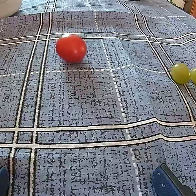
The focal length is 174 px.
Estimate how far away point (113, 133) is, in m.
0.131
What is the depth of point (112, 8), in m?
0.280
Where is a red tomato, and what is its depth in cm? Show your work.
Pixel: (71, 48)
Opposite edges: (55, 48), (87, 48)
Size in the image = 87 − 55 = 32 px
Actual size ≈ 3.1 cm
Depth = focal length × actual size / size in the image = 174 × 3.1 / 32 = 16.9 cm
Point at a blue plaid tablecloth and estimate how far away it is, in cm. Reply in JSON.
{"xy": [75, 106], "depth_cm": 14.6}
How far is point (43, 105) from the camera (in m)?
0.147
